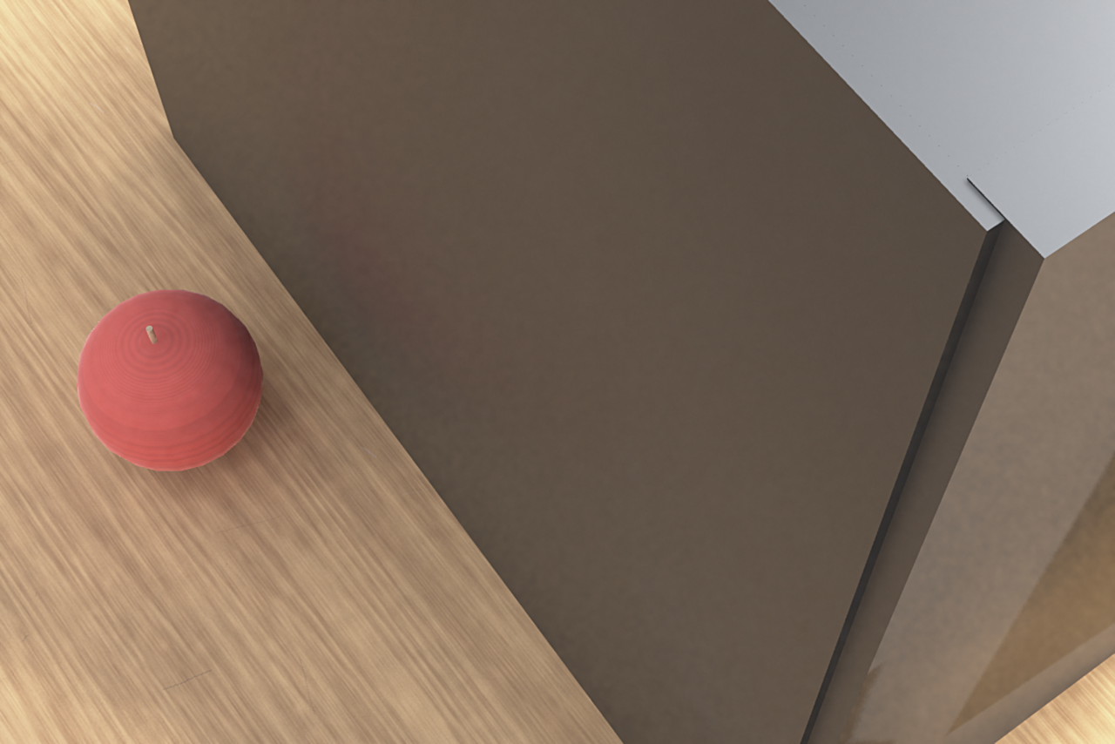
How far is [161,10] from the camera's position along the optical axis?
28.95 inches

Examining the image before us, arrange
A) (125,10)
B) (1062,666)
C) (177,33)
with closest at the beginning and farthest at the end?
(1062,666)
(177,33)
(125,10)

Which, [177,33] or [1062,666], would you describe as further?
[177,33]

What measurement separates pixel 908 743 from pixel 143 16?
16.32 inches

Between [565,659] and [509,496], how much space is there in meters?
0.104

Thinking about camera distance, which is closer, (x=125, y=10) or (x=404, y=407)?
(x=404, y=407)

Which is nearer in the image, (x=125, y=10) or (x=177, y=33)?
(x=177, y=33)

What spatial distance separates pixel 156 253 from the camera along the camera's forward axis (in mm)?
847

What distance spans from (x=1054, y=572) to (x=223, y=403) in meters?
0.359

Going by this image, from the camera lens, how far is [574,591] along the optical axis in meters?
0.671

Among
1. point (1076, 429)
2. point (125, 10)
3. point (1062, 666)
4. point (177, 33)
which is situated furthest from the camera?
point (125, 10)

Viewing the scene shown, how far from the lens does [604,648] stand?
68.1cm

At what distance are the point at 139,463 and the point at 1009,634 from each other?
36.7cm

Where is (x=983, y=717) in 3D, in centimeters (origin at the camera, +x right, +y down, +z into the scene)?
(14.5, 11.8, 66.0)

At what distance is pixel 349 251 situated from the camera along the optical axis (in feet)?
2.239

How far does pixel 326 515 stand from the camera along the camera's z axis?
2.593 feet

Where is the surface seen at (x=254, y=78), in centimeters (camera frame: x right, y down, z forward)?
(-10.3, -10.0, 66.1)

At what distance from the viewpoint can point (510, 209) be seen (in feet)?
1.604

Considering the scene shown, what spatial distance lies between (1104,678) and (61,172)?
1.622 feet

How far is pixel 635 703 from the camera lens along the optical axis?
687mm

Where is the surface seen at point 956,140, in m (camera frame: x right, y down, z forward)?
(0.061, -0.035, 0.295)

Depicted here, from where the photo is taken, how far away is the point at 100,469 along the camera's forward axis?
0.801 m

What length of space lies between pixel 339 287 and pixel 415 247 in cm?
14.3
